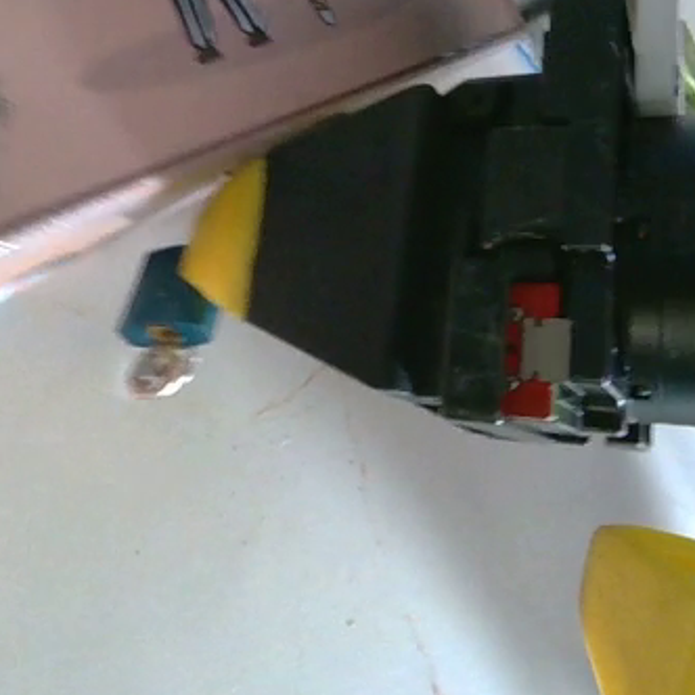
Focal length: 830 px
the small silvery key at 168,323 L/R: Left
the small silvery key at 168,323 depth value: 18.2 cm
